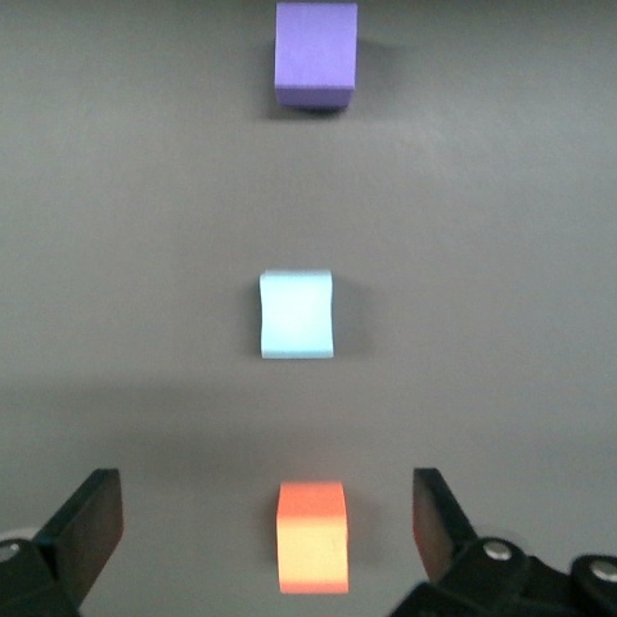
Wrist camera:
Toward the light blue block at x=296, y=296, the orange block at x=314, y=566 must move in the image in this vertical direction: up.
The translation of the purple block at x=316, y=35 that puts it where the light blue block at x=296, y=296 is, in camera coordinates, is 0.015 metres to the left, 0.194 metres down and 0.055 metres forward.
